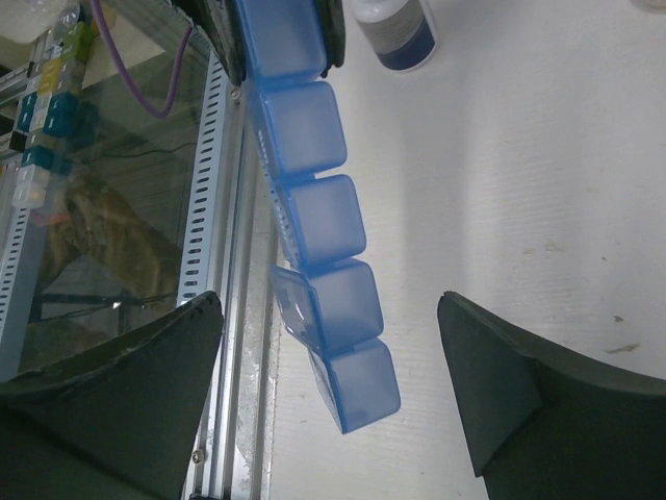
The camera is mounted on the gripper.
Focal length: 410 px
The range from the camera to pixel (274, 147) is 12 cm.
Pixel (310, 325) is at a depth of 13 cm.
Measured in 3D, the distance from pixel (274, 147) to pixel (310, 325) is 6 cm.
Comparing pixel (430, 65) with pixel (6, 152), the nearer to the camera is pixel (430, 65).
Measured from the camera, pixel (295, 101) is 12 cm away.
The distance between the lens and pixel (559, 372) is 8 cm.
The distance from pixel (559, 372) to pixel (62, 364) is 10 cm.
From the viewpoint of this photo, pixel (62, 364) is 8 cm away.
